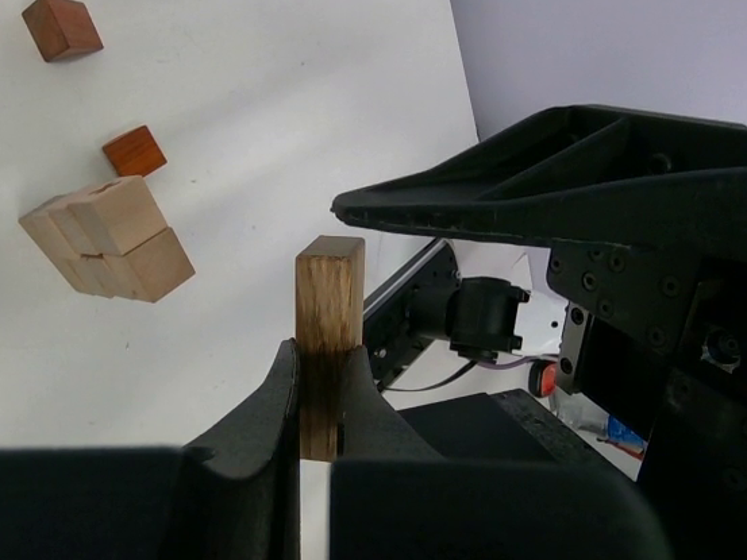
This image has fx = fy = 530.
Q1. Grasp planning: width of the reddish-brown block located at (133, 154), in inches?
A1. 1.4 in

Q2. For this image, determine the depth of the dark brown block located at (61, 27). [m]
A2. 0.304 m

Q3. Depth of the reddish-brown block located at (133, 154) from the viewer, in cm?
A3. 36.4 cm

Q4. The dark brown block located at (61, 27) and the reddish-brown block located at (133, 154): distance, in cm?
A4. 8.6 cm

